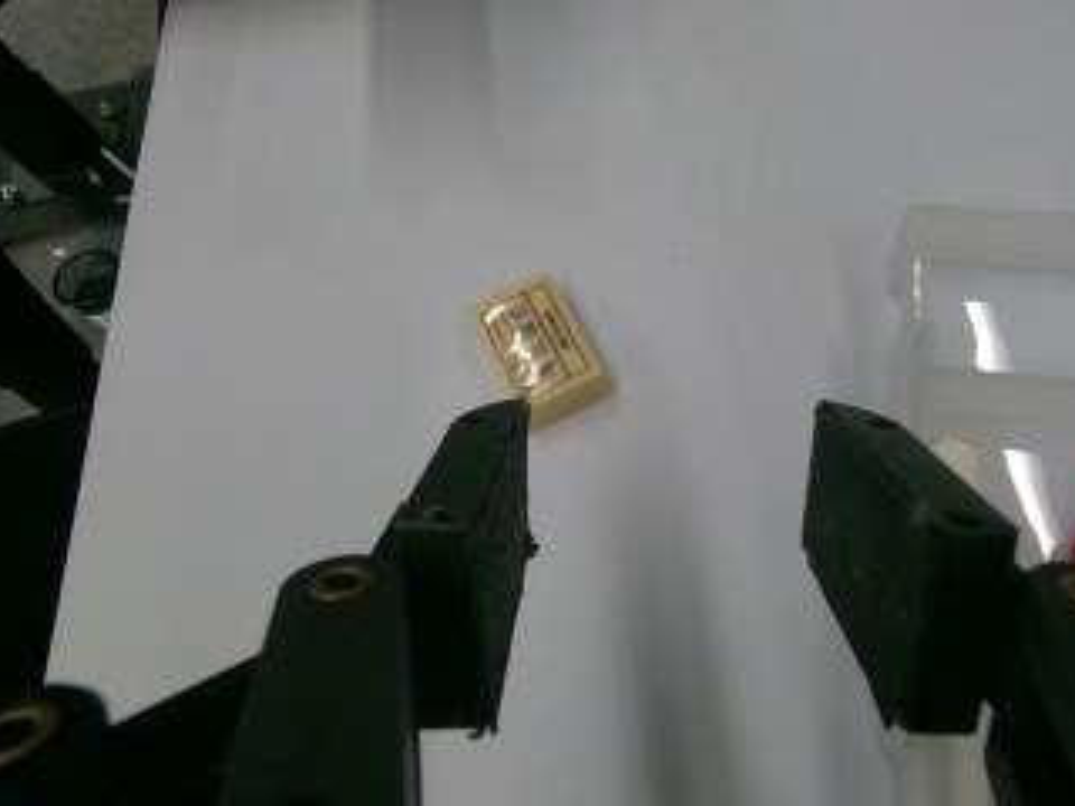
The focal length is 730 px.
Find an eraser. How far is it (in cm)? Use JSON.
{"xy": [542, 350], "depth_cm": 17.3}
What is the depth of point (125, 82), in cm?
129.9
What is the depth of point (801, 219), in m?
0.195
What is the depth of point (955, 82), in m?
0.209
